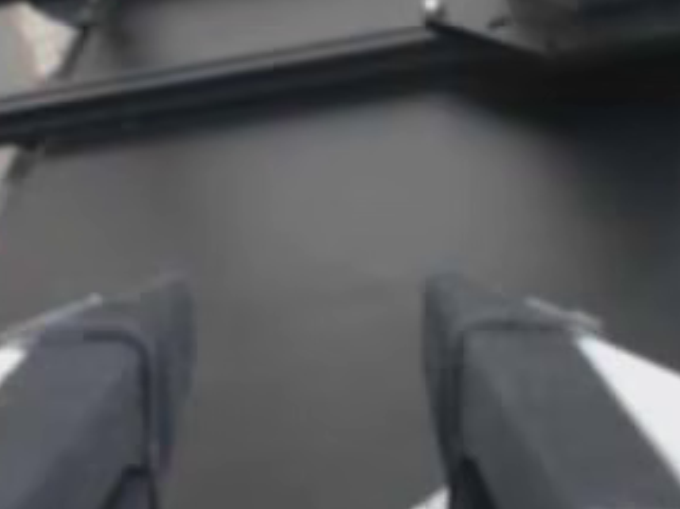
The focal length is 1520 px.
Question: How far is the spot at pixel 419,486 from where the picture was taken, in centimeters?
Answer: 51.8 centimeters

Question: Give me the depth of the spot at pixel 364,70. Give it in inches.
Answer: 30.6 inches

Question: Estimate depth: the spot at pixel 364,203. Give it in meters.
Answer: 0.679 meters

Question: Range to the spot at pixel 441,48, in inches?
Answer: 30.0 inches

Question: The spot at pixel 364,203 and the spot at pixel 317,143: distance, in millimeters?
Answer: 67 millimeters

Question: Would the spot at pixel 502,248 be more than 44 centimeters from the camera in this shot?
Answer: yep

